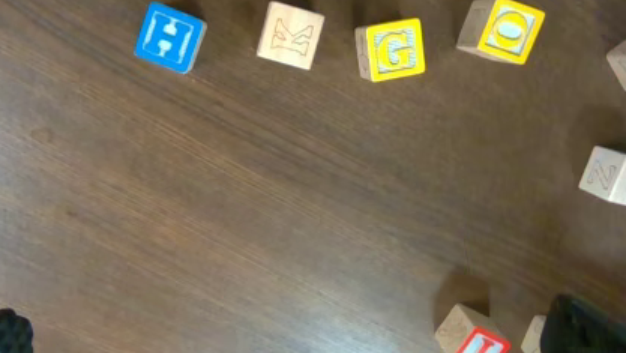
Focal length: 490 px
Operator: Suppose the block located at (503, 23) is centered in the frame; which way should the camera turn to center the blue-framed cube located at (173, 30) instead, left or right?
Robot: Left.
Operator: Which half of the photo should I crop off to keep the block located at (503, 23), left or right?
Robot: Left.
